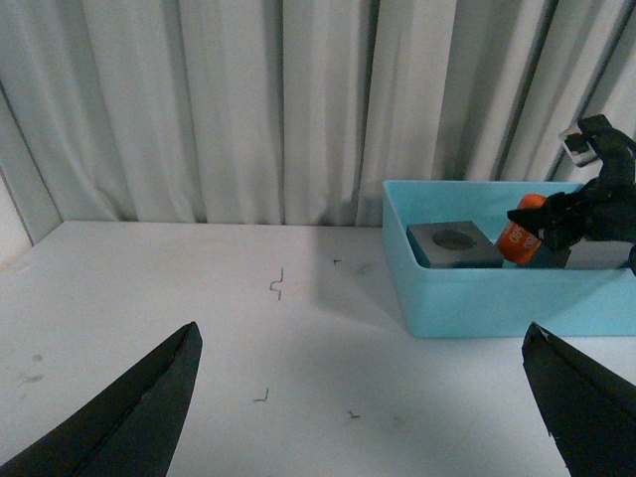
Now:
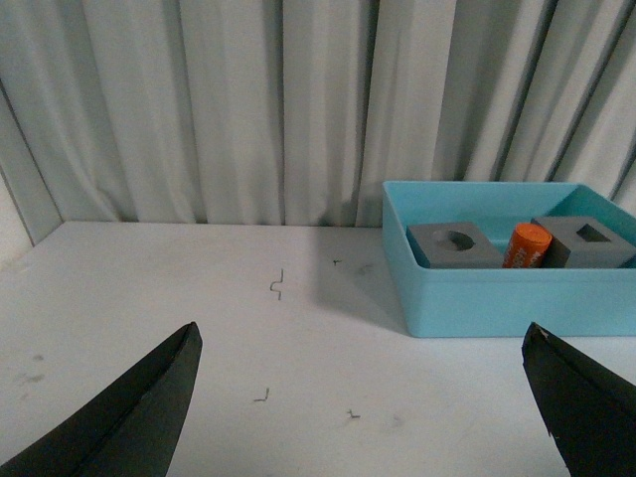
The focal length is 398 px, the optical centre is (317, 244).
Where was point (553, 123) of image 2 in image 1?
[553, 123]
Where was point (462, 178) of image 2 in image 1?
[462, 177]
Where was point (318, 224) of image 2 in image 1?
[318, 223]
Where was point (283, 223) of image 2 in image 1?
[283, 222]
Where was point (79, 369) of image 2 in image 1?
[78, 369]
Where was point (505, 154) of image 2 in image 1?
[505, 154]
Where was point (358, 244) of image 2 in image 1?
[358, 244]
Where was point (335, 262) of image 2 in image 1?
[335, 262]
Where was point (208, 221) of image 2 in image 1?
[207, 220]
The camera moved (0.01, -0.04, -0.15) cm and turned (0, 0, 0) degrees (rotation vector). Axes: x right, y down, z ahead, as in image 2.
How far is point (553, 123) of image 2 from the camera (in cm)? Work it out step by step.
Match in image 1: (553, 123)
Lens distortion: small
Without the rotation = (553, 123) rotated by (0, 0, 0) degrees = (553, 123)
Disparity in x = 553 - 553 = 0 px, too small to triangulate
Depth ≈ 57.3 cm
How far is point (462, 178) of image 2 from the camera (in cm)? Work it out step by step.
Match in image 1: (462, 177)
Lens distortion: small
Without the rotation = (462, 177) rotated by (0, 0, 0) degrees = (462, 177)
Disparity in y = 177 - 178 = -1 px, too small to triangulate
Depth ≈ 64.7 cm
